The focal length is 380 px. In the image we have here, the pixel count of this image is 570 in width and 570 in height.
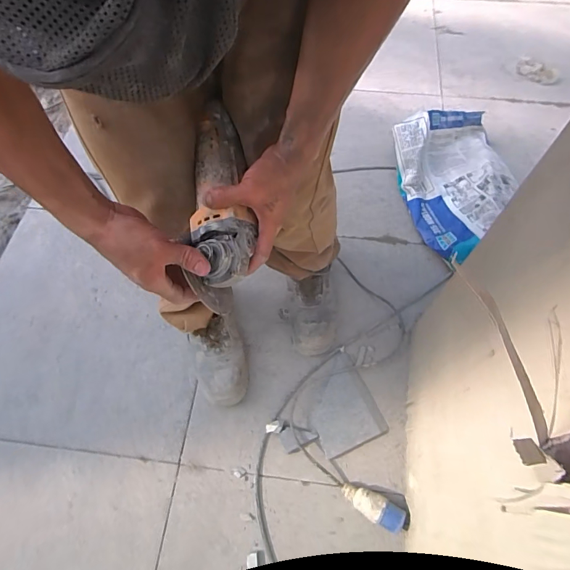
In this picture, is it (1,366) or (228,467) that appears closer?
(228,467)

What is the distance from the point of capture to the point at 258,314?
3.080ft

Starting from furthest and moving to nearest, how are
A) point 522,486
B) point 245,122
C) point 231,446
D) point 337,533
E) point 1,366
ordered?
point 1,366, point 231,446, point 337,533, point 245,122, point 522,486

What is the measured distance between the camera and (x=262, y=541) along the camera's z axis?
2.334 ft

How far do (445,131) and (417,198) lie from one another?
230 mm

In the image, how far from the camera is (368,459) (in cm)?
77.4

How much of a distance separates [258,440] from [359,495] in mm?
222

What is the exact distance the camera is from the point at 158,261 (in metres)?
0.377

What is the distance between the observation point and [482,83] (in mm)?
1293

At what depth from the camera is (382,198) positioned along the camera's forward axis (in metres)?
1.099

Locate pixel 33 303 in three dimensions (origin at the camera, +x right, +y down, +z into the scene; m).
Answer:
(-0.625, 0.045, 0.956)

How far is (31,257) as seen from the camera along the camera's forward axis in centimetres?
101.3

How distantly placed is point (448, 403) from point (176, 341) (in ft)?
1.959

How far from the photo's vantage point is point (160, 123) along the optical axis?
41.6cm

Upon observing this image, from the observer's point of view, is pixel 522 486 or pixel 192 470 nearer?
pixel 522 486

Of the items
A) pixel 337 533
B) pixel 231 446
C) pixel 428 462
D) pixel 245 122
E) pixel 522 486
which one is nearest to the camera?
pixel 522 486

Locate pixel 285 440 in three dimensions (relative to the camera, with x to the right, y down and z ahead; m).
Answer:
(0.002, 0.314, 0.775)

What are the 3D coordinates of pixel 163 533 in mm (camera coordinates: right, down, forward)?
(-230, 471, 730)

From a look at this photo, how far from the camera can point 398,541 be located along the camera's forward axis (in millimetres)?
708

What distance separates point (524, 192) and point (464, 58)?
119.9 cm

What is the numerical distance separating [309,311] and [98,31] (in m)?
0.727

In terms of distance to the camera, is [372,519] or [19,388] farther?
[19,388]

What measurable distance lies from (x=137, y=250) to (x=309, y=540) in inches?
26.01
